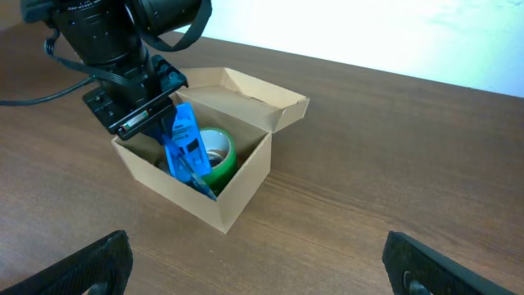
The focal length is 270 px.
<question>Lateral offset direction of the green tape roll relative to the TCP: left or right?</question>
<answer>left</answer>
